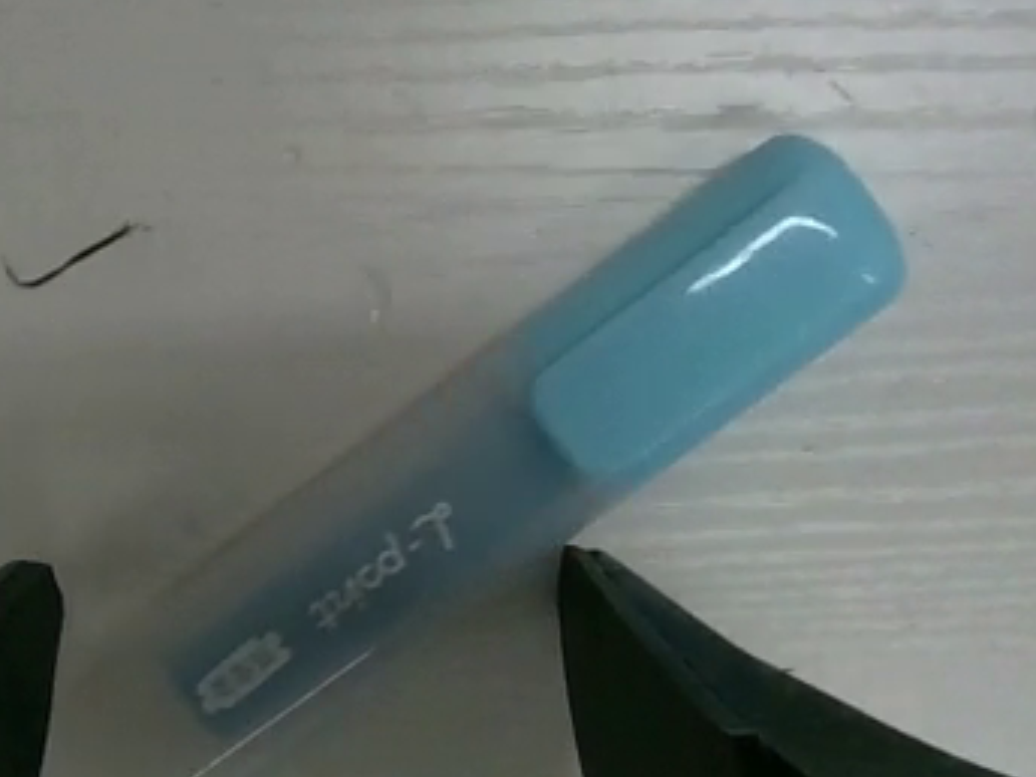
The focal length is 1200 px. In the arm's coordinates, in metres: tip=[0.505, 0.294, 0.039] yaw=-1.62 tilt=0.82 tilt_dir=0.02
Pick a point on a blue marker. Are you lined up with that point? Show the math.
Blue marker: pixel (775, 260)
Going straight down, the gripper lands at: (311, 575)
Error right in the image ≈ 0.056 m
Error up in the image ≈ 0.039 m
Image right, in the arm's axes = (cos(yaw), sin(yaw)) = (cos(-1.62), sin(-1.62)) = (-0.049, -0.999)
Image up, in the arm's axes = (-sin(yaw), cos(yaw)) = (0.999, -0.049)
Move = error right · image right + error up · image up = 0.056 · (-0.049, -0.999) + 0.039 · (0.999, -0.049) = (0.036, -0.058) m
Target = tip + move = (0.505, 0.294) + (0.036, -0.058) = (0.541, 0.236) m
Length of the move = √(0.036² + (-0.058)²) = 0.068 m
Lined up (within 0.02 m)? 0.068 ≥ 0.02, so no
